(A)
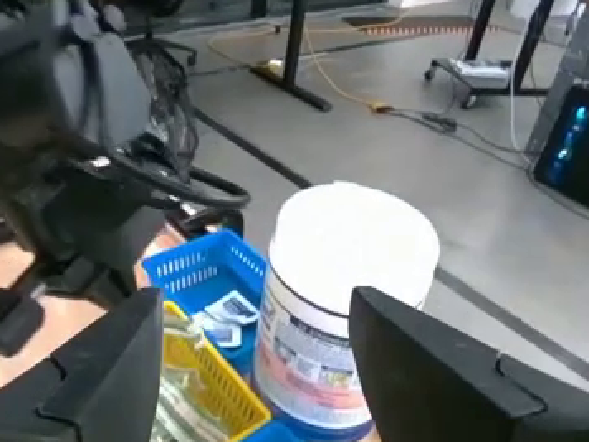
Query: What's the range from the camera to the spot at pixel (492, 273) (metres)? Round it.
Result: 2.1
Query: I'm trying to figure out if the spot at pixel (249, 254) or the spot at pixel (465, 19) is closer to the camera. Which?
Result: spot at pixel (249, 254)
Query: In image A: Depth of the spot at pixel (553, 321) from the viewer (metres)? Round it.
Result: 2.0
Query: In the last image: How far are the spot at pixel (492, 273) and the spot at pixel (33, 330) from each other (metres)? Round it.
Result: 2.1
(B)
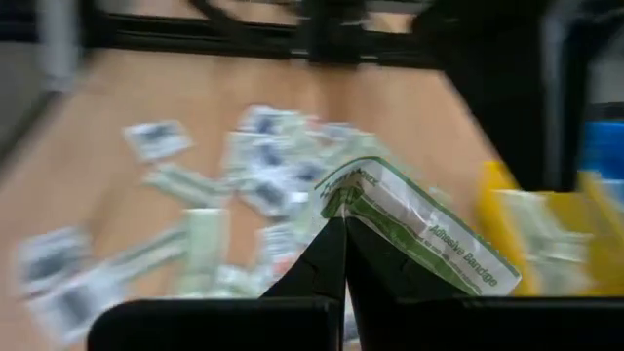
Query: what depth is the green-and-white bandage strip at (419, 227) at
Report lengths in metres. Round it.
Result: 0.1
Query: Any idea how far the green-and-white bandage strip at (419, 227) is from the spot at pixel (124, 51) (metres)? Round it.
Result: 0.5
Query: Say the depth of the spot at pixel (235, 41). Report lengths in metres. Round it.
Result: 0.5
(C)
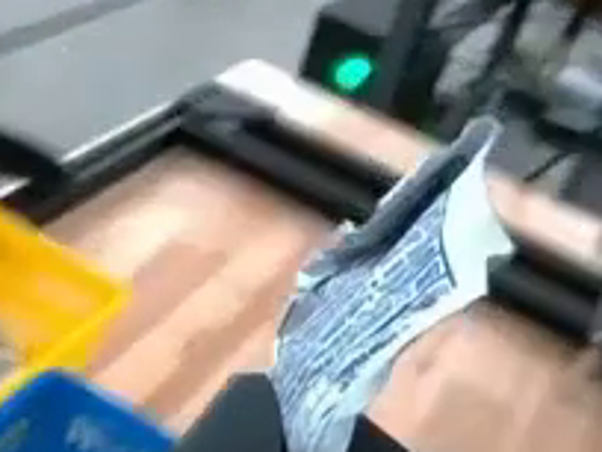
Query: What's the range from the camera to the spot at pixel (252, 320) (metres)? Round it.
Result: 0.5
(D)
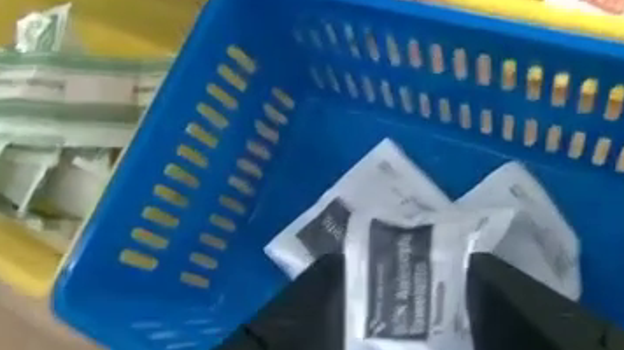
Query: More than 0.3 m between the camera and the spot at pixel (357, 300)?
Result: No.
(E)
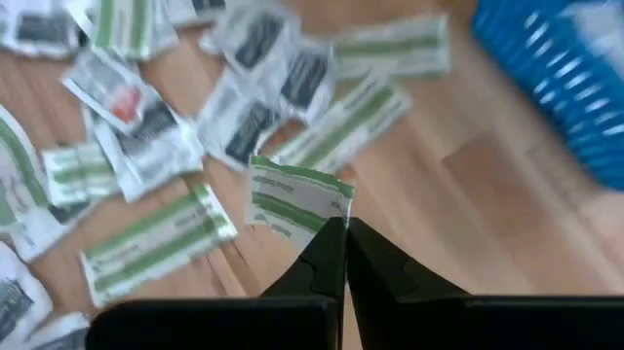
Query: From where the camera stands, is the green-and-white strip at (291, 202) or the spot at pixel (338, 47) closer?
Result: green-and-white strip at (291, 202)
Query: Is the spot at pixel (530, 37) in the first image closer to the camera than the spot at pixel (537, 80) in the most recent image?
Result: No.
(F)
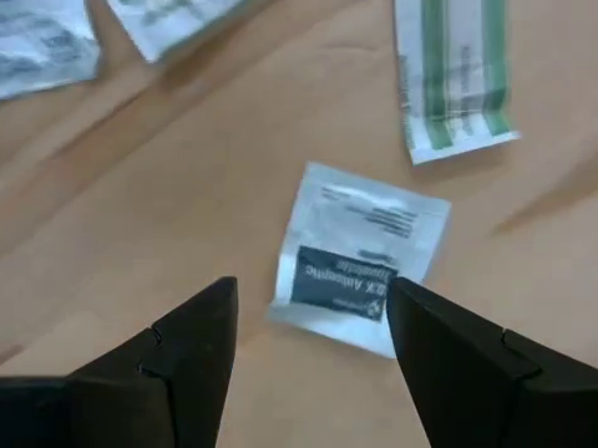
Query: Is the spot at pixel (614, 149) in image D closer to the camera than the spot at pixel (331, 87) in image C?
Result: Yes.
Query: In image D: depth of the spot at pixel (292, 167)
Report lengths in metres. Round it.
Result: 0.2
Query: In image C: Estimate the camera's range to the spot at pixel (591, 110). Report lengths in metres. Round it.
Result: 3.0
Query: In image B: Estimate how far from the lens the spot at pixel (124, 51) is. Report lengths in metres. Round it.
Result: 0.5
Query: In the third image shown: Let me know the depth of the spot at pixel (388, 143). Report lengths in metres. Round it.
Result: 0.8
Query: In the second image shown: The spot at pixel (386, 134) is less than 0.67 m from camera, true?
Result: Yes.
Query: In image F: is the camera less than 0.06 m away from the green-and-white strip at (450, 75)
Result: No.
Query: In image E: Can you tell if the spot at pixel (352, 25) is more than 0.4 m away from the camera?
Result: No.
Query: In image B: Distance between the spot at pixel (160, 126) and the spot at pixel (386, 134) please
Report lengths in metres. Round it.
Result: 0.3
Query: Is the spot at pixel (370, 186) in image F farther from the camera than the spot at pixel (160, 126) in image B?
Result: No.
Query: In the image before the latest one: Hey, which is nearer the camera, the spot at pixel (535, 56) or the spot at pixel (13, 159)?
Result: spot at pixel (535, 56)
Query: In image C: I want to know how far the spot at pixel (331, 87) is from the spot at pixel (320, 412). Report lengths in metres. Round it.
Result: 2.2
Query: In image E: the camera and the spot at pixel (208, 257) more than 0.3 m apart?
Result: No.
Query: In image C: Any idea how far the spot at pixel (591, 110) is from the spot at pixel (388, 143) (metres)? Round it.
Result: 2.4
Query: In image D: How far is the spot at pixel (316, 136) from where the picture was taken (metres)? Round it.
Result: 0.2
